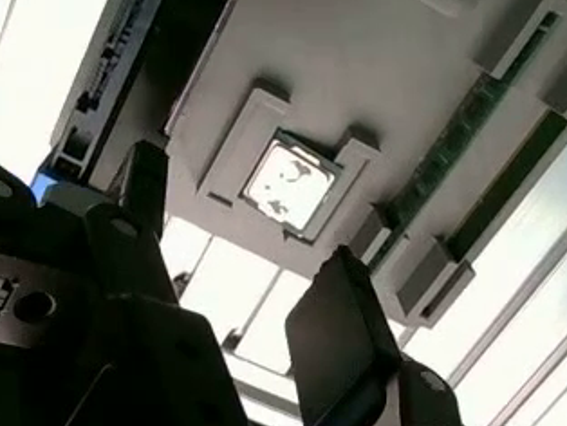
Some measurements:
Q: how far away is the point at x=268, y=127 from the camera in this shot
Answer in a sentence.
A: The distance between the lens and the point at x=268, y=127 is 321 millimeters.
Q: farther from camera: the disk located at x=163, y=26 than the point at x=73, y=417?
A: Yes.
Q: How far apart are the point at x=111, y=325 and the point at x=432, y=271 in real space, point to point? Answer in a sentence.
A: Between the point at x=111, y=325 and the point at x=432, y=271, the distance is 267 millimeters.
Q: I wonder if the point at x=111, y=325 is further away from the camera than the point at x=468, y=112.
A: No.
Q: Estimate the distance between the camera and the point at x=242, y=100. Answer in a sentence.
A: The depth of the point at x=242, y=100 is 320 millimeters.
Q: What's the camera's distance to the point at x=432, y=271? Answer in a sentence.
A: The point at x=432, y=271 has a depth from the camera of 343 millimeters.
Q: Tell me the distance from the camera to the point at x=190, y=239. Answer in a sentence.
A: Looking through the camera, the point at x=190, y=239 is about 357 millimeters away.
